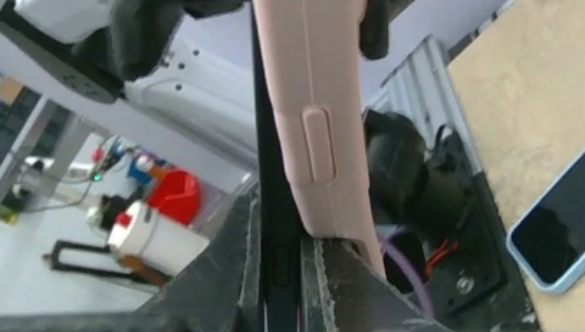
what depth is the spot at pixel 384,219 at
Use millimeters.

About 560 mm.

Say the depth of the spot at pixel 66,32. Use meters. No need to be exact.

About 0.45 m.

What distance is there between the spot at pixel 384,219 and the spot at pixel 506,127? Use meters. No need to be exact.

About 0.17 m.

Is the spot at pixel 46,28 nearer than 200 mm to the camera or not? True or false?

False.

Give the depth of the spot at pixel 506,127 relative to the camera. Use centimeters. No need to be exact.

About 62 cm.

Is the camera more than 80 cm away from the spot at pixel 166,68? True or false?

False.

